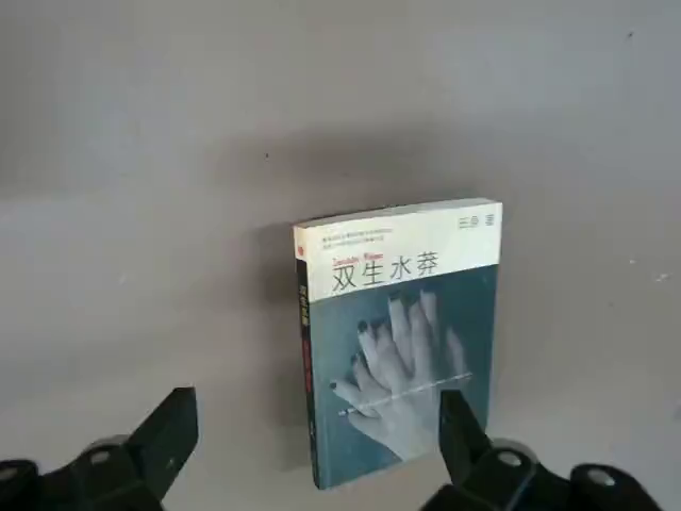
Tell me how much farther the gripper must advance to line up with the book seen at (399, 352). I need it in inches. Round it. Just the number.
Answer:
6
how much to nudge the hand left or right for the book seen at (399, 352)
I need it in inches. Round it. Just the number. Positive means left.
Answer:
-2
